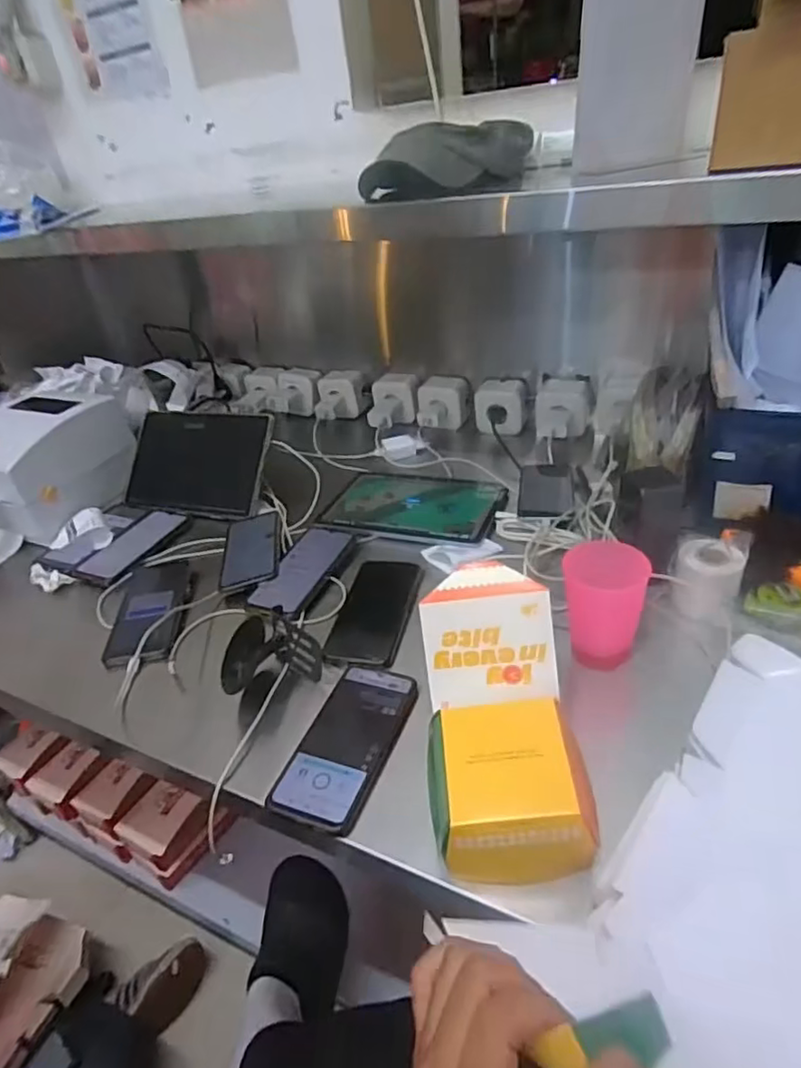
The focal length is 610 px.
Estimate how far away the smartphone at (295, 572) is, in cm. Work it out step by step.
Opposite edges: (341, 531), (270, 612)
Real size parallel to the image plane ~ 14.1 cm
Size in the image = sqrt((341 - 270)**2 + (612 - 531)**2) = 108 px
Depth = focal length * real size / size in the image = 610 * 14.1 / 108 = 79.6 cm
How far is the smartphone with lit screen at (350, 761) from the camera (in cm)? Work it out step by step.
Opposite edges: (387, 670), (306, 825)
Real size parallel to the image plane ~ 16.1 cm
Size in the image = sqrt((387 - 306)**2 + (825 - 670)**2) = 175 px
Depth = focal length * real size / size in the image = 610 * 16.1 / 175 = 56.1 cm
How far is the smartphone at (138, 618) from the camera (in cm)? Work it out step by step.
Opposite edges: (186, 561), (107, 669)
Real size parallel to the image plane ~ 16.7 cm
Size in the image = sqrt((186 - 107)**2 + (669 - 561)**2) = 134 px
Depth = focal length * real size / size in the image = 610 * 16.7 / 134 = 76.0 cm
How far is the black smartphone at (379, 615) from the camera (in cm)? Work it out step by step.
Opposite edges: (394, 561), (354, 664)
Real size parallel to the image plane ~ 13.3 cm
Size in the image = sqrt((394 - 354)**2 + (664 - 561)**2) = 110 px
Depth = focal length * real size / size in the image = 610 * 13.3 / 110 = 73.8 cm
